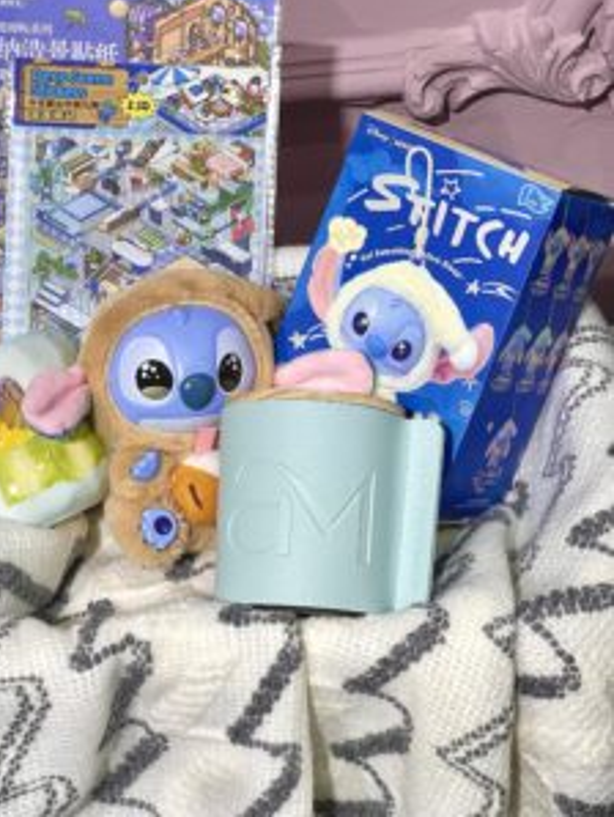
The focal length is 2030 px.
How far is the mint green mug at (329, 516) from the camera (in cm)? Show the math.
Opposite edges: (218, 503), (440, 503)
Actual size ~ 10.3 cm
Size in pixels = 440 - 218 = 222 px
Distance = focal length * actual size / size in pixels = 2030 * 10.3 / 222 = 94.2 cm
